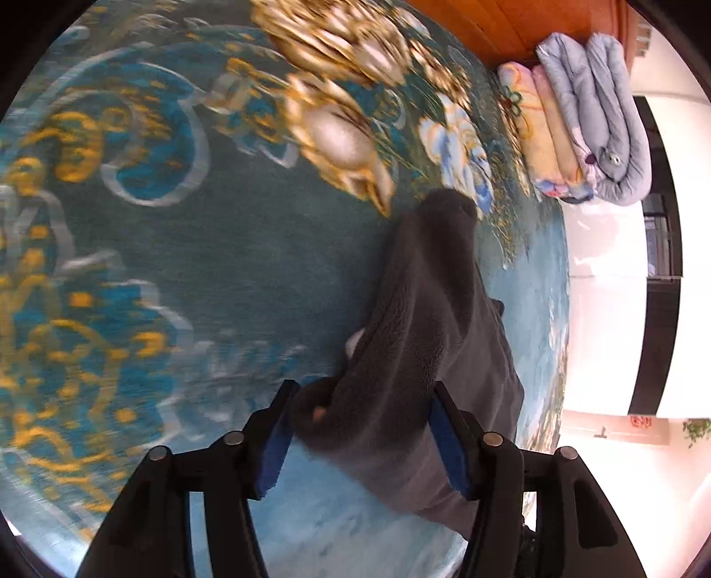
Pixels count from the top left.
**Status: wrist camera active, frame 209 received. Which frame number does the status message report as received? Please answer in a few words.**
Frame 209

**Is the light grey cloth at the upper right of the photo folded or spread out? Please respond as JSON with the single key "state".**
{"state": "folded"}

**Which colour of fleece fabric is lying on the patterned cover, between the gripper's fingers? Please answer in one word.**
Grey

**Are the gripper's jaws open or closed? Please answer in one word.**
Open

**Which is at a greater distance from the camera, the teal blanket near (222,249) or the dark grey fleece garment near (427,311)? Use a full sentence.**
For the teal blanket near (222,249) versus the dark grey fleece garment near (427,311), the deeper object is the dark grey fleece garment.

